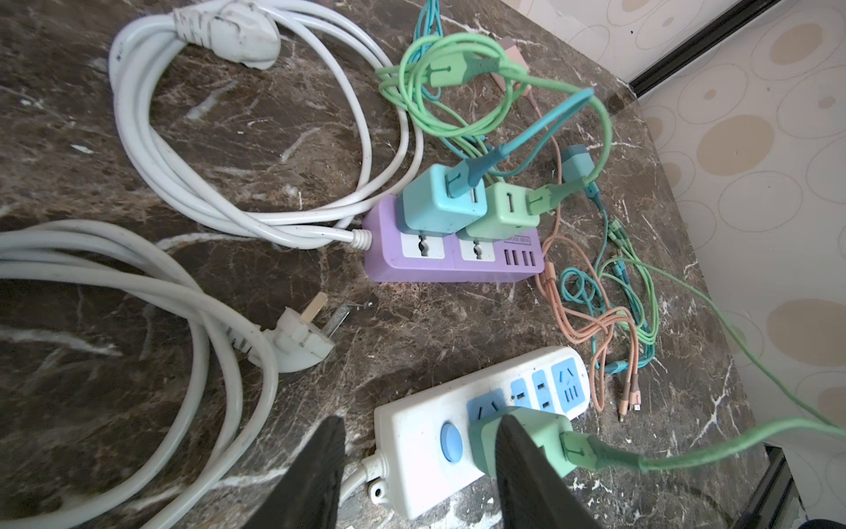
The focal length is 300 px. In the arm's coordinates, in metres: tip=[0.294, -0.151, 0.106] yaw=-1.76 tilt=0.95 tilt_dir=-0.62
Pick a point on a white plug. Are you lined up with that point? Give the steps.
White plug: at (239, 34)
Where the gripper would land, going straight down: (331, 413)
Gap right in the picture ≈ -0.082 m
Gap up in the picture ≈ 0.195 m
Picture right, in the arm's axes = (cos(yaw), sin(yaw)) = (cos(-1.76), sin(-1.76)) = (-0.188, -0.982)
Picture up, in the arm's axes = (-sin(yaw), cos(yaw)) = (0.982, -0.188)
Move = gap right · picture right + gap up · picture up = -0.082 · (-0.188, -0.982) + 0.195 · (0.982, -0.188) = (0.207, 0.044) m
Target = tip + move = (0.294, -0.151) + (0.207, 0.044) = (0.501, -0.107) m
Distance to move = √(0.207² + 0.044²) = 0.212 m
Lined up (within 0.02 m)? 0.212 ≥ 0.02, so no
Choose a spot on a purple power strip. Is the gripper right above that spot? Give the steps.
Purple power strip: at (506, 261)
Where the gripper would land, going straight down: (331, 413)
Gap right in the picture ≈ 0.128 m
Gap up in the picture ≈ 0.103 m
Picture right, in the arm's axes = (cos(yaw), sin(yaw)) = (cos(-1.76), sin(-1.76)) = (-0.188, -0.982)
Picture up, in the arm's axes = (-sin(yaw), cos(yaw)) = (0.982, -0.188)
Move = gap right · picture right + gap up · picture up = 0.128 · (-0.188, -0.982) + 0.103 · (0.982, -0.188) = (0.077, -0.145) m
Target = tip + move = (0.294, -0.151) + (0.077, -0.145) = (0.371, -0.296) m
Distance to move = √(0.077² + (-0.145)²) = 0.164 m
Lined up (within 0.02 m)? 0.164 ≥ 0.02, so no
